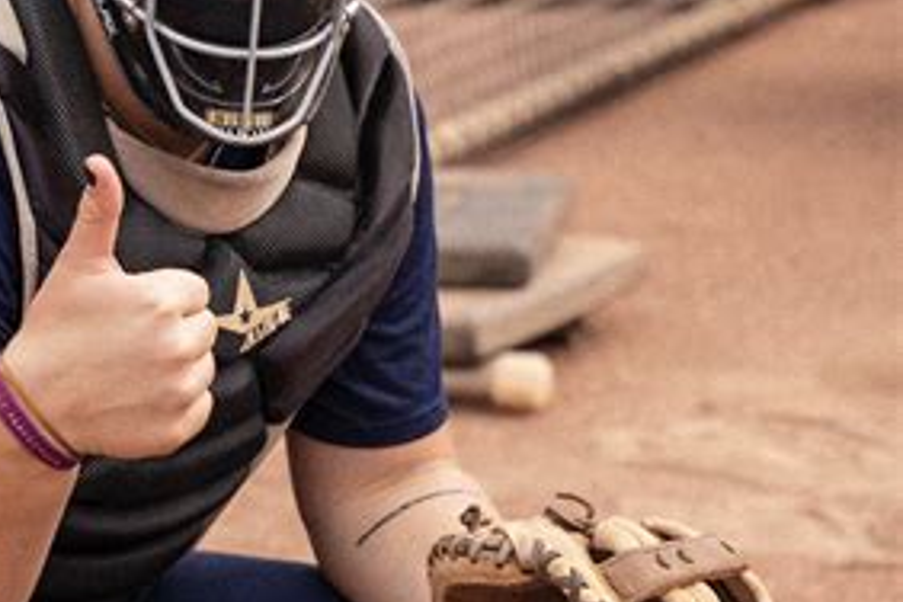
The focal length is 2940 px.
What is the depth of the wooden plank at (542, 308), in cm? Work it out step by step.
Endpoints: (442, 338), (644, 249)
Physical size: about 38.5 cm
Apparent size = sqrt((644 - 442)^2 + (338 - 249)^2) = 221 px
Depth = focal length * physical size / apparent size = 2940 * 38.5 / 221 = 512.2 cm
